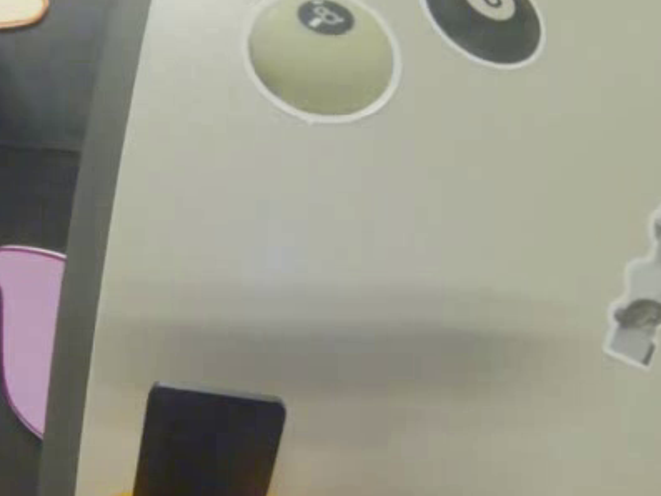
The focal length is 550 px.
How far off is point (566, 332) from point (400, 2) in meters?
0.14

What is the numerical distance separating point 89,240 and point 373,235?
0.269 feet

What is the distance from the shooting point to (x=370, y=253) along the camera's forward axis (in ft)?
0.53

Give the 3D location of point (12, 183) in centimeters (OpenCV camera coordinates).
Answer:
(-37.9, -9.7, 57.8)

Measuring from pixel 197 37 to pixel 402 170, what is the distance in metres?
0.08

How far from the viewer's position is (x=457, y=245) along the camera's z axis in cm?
16.7

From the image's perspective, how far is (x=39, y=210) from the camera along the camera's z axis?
58.7 cm

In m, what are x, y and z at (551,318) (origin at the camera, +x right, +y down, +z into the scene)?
(0.076, 0.025, 0.173)

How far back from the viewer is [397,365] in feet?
0.53

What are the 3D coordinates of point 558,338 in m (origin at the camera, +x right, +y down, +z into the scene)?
(0.080, 0.033, 0.173)

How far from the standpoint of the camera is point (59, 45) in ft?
1.89

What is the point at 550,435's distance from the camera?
0.569 feet

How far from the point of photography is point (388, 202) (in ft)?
0.53

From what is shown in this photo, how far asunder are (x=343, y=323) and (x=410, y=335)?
21mm

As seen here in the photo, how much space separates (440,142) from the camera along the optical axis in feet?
0.55

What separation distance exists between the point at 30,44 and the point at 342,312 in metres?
0.64

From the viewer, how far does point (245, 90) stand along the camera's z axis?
15.5 centimetres
